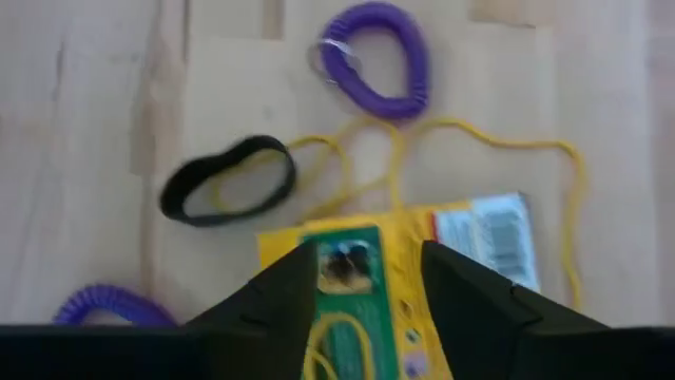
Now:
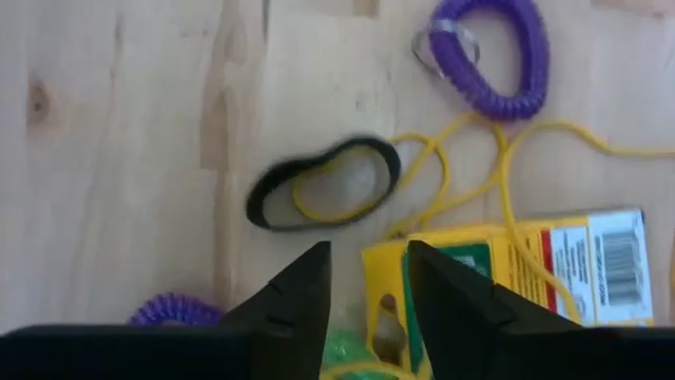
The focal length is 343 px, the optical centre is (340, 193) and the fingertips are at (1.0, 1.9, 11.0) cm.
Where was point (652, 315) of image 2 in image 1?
[537, 287]
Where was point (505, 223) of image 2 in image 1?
[394, 208]
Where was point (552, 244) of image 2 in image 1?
[438, 226]
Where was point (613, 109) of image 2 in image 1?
[494, 107]
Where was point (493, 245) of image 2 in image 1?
[383, 228]
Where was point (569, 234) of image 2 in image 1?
[454, 217]
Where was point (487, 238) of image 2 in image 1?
[378, 222]
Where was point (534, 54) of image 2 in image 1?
[414, 62]
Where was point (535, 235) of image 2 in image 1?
[422, 219]
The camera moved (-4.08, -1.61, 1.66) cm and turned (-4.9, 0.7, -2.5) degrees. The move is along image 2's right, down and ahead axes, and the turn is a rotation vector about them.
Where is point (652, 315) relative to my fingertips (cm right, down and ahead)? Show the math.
Match in image 1: (537, 287)
Lens distortion: small
With the camera's turn undone = (537, 287) rotated by (4.9, -0.7, 2.5) degrees = (524, 264)
Disparity in x = 524 - 652 = -128 px
Pixels from centre = 524 - 340 = 184 px
Depth = (focal length * move right - pixels from centre * move ahead) / disparity = (343 * (-4.08) - 184 * 1.66) / (-128) = (-1399.44 - 305.44) / (-128) = -1704.88 / (-128) = 13.3 cm
Right of the camera ≈ 12.3 cm
Down from the camera ≈ 4.8 cm
From the fingertips = (right, down, depth) - fingertips = (12.3, 4.8, 13.3) - (1.0, 1.9, 11.0) = (11.3, 2.9, 2.3) cm
If I closed now, would that point be between the fingertips? no
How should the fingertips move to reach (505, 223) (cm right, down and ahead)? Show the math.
Match in image 1: (394, 208)
Lens distortion: small
With the camera's turn undone = (394, 208) rotated by (4.9, -0.7, 2.5) degrees = (390, 181)
Disparity in x = 390 - 505 = -115 px
Pixels from centre = 390 - 340 = 50 px
Depth = (focal length * move right - pixels from centre * move ahead) / disparity = (343 * (-4.08) - 50 * 1.66) / (-115) = (-1399.44 - 83) / (-115) = -1482.44 / (-115) = 12.9 cm
Right of the camera = (x - centre x) * depth / focal length = (505 - 340) * 12.9 / 343 = 6.2 cm
Down from the camera = (y - centre y) * depth / focal length = (223 - 193) * 12.9 / 343 = 1.1 cm
From the fingertips = (right, down, depth) - fingertips = (6.2, 1.1, 12.9) - (1.0, 1.9, 11.0) = (5.2, -0.8, 1.9) cm
If I closed now, would that point be between the fingertips? no
